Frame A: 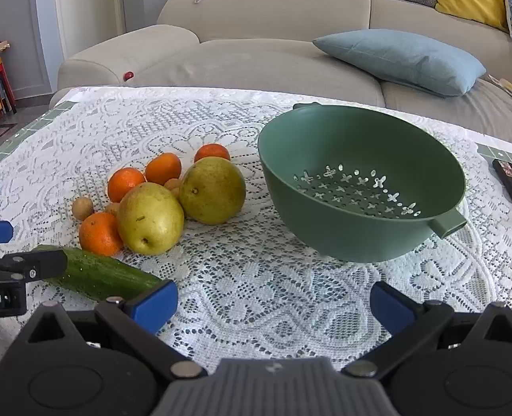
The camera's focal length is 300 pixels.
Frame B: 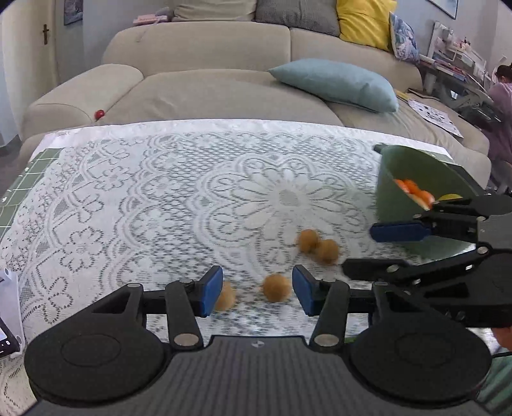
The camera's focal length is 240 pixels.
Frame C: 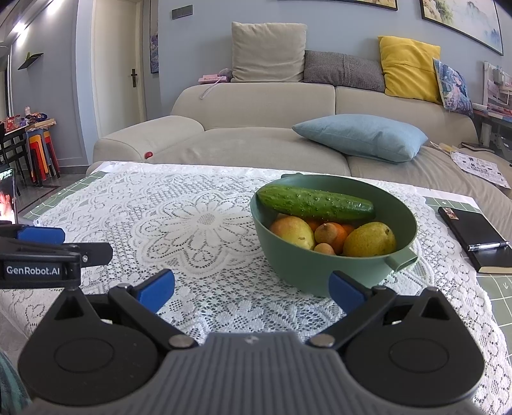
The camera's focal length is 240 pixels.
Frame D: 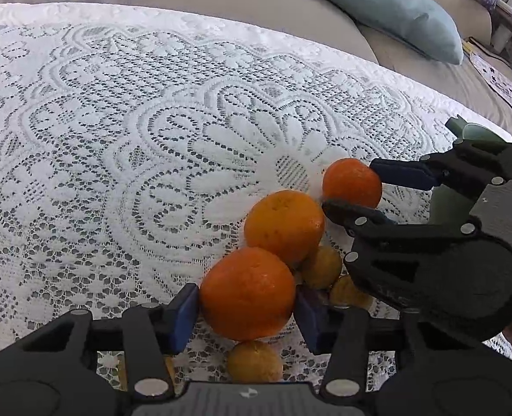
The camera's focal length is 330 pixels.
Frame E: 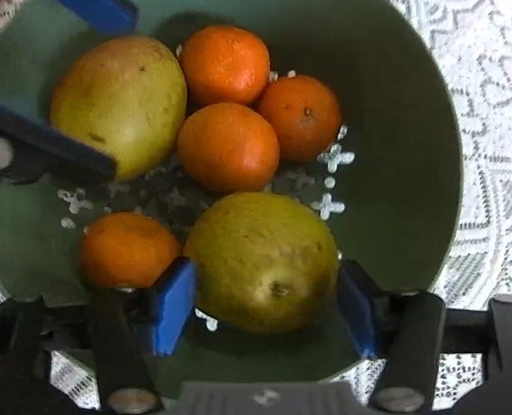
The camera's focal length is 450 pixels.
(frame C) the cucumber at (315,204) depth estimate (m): 0.28
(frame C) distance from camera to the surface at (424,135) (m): 0.75
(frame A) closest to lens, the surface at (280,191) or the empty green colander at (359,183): surface at (280,191)
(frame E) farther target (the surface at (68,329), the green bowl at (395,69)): green bowl at (395,69)
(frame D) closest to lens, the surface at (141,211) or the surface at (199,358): surface at (199,358)
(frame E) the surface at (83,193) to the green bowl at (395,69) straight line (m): 0.16
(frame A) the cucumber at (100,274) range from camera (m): 0.21
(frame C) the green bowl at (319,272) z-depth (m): 0.20
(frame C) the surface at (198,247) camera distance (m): 0.33
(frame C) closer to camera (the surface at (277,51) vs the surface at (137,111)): surface at (277,51)
